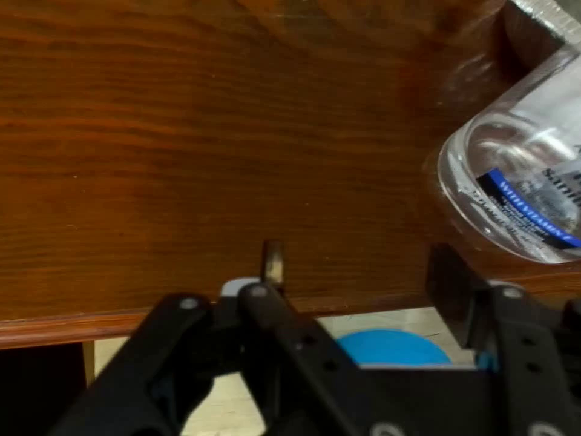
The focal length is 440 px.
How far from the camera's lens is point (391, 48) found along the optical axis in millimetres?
293

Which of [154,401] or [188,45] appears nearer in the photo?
[154,401]

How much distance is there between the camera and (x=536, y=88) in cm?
17.0

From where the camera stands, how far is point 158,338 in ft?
0.331

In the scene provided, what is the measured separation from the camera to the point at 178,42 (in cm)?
26.9

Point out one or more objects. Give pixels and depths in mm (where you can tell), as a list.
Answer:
- dark counter [94, 151]: 248 mm
- clear hand sanitizer bottle [554, 181]
- blue bowl [393, 348]

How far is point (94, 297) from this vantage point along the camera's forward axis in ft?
0.762

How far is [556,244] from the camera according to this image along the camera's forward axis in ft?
0.678

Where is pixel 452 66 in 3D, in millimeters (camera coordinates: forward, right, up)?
(298, 106, 100)

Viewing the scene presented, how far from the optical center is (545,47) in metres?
0.296

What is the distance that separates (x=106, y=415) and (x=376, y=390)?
0.049 m

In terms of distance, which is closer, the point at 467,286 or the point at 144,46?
the point at 467,286

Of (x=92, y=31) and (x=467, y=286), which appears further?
(x=92, y=31)

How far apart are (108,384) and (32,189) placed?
0.192m

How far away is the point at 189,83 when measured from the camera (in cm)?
26.5

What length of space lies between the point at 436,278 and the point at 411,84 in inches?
6.69

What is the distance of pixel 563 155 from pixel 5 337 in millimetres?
275

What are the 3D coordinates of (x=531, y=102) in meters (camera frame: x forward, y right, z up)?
(0.173, 0.091, 0.044)
